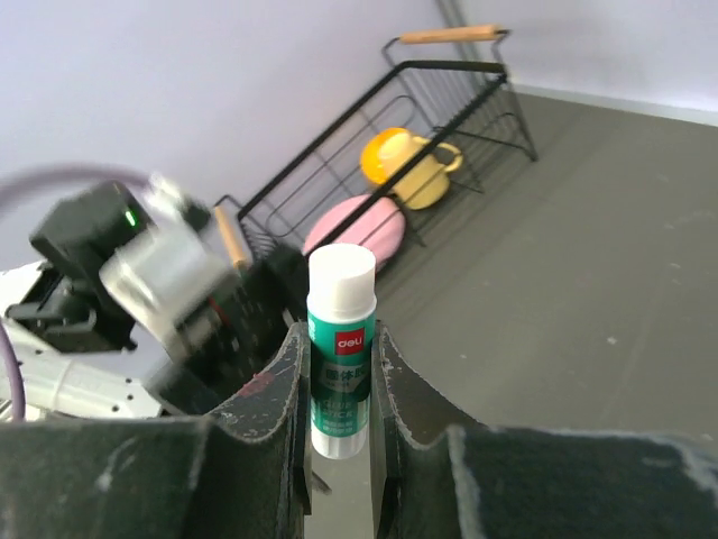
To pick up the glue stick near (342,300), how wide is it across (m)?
approximately 0.017 meters

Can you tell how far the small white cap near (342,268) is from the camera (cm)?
approximately 11.1 centimeters

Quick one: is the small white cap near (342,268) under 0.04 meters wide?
yep

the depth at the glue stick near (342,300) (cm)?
approximately 11.3 centimeters

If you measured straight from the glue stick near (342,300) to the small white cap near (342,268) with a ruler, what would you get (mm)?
approximately 8 millimeters

